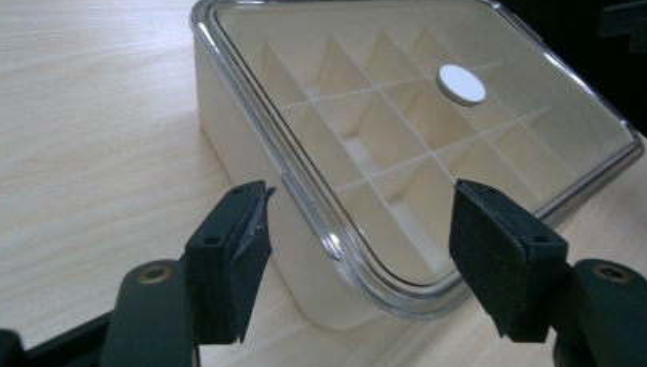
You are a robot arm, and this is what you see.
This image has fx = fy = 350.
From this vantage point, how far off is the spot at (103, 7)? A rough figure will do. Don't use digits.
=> twenty-nine centimetres
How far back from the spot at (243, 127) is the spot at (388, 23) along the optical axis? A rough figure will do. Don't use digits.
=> thirteen centimetres
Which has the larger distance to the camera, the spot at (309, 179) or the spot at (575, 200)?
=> the spot at (575, 200)
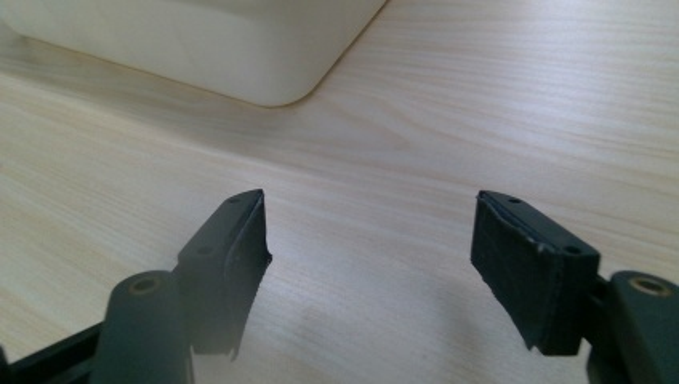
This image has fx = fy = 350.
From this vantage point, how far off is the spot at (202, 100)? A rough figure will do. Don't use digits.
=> twenty centimetres
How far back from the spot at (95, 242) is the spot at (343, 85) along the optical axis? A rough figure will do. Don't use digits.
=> five centimetres
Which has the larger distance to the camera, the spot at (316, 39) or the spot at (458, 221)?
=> the spot at (316, 39)
